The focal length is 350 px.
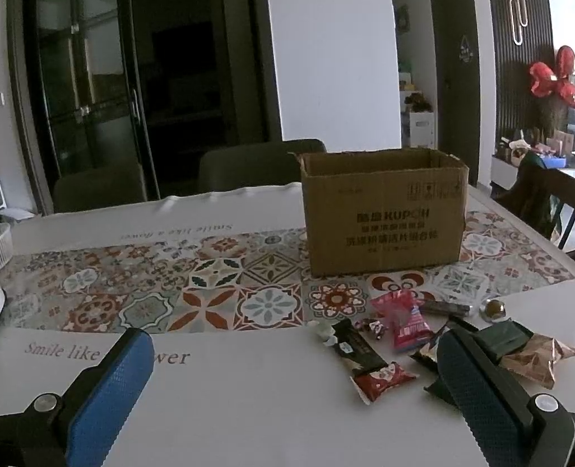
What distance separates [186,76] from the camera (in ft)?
5.339

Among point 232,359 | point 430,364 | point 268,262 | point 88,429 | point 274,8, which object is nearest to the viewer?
point 88,429

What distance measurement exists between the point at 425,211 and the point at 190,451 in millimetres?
399

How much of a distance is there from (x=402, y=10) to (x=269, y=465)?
4777 millimetres

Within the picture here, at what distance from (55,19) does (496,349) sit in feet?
7.635

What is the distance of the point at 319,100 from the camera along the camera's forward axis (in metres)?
1.538

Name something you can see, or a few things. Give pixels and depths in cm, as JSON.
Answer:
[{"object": "red packet", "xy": [383, 379], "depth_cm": 29.0}, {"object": "shiny bronze bag", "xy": [538, 357], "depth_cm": 25.0}, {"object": "open brown cardboard box", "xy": [383, 214], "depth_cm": 44.4}, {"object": "round gold sweet", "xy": [495, 310], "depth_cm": 35.5}, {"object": "long black bar", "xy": [356, 348], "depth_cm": 34.5}, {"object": "pink packet", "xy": [403, 319], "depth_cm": 35.6}]

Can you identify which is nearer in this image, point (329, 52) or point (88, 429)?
point (88, 429)

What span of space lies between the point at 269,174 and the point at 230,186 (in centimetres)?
11.6

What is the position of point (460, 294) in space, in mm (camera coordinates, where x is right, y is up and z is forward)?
(231, -82, 416)

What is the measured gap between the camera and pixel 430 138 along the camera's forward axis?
3.490 metres

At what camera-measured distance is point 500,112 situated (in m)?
2.237

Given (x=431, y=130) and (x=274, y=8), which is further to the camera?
(x=431, y=130)

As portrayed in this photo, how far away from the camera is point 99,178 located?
96.6 cm

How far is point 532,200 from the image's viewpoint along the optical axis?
743 mm

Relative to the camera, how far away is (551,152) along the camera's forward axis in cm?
203.6

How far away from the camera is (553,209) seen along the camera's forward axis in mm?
719

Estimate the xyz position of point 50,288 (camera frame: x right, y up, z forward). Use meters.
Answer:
(-0.451, -0.103, 0.536)
